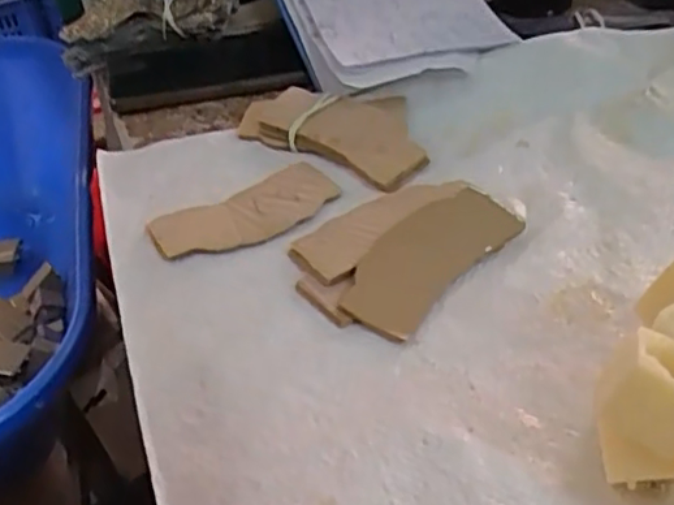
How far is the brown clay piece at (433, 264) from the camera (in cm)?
39.1
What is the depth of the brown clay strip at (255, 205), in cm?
43.4
